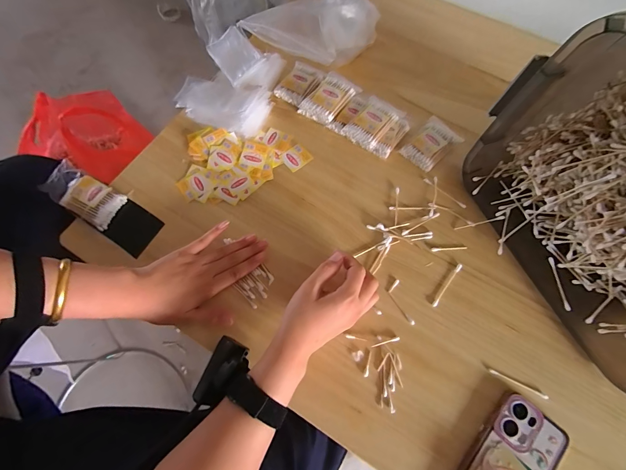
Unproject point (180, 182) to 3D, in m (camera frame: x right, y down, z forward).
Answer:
(-0.208, -0.081, 0.476)

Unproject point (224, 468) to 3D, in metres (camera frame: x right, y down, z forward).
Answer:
(-0.077, 0.205, 0.268)

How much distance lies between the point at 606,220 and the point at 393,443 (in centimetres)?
36.3

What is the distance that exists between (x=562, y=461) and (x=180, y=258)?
1.696 ft

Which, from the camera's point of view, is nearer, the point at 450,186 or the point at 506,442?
the point at 506,442

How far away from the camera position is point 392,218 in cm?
45.3

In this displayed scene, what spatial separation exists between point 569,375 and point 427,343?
177mm

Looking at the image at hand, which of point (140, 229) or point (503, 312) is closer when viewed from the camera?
point (503, 312)

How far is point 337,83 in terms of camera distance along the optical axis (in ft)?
1.645

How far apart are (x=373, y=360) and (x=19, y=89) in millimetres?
1683

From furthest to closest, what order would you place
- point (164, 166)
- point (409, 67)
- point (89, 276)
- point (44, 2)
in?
point (44, 2) → point (409, 67) → point (164, 166) → point (89, 276)

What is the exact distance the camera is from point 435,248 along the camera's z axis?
43.7 cm

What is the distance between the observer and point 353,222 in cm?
45.4

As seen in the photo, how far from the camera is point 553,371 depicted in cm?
38.3

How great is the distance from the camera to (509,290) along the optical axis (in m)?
0.417

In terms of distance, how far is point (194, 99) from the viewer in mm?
519

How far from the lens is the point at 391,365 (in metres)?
0.385

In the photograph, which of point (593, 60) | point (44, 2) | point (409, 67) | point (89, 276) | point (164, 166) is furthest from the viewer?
point (44, 2)

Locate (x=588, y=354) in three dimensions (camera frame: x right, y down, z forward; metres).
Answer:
(0.345, 0.150, 0.382)

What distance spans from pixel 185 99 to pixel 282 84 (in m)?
0.166

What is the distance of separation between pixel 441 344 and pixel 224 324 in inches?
11.03

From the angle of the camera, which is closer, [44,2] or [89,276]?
[89,276]

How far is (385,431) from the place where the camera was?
0.359m
